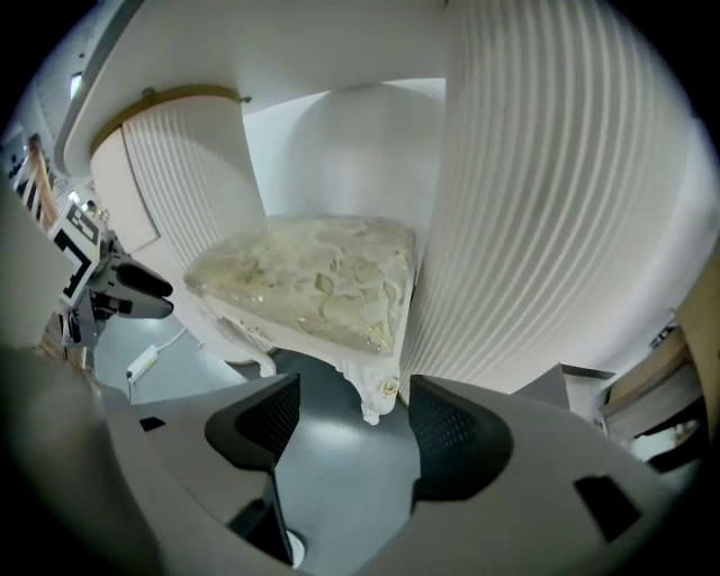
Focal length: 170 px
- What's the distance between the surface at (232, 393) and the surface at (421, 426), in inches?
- 3.7 inches.
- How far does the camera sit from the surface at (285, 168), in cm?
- 40.7 centimeters.
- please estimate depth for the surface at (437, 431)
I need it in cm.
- 6.0 centimeters.
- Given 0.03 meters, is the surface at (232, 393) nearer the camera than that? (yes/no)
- No.
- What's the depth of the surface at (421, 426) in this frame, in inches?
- 2.9 inches.
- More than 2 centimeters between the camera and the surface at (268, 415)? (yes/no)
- Yes.
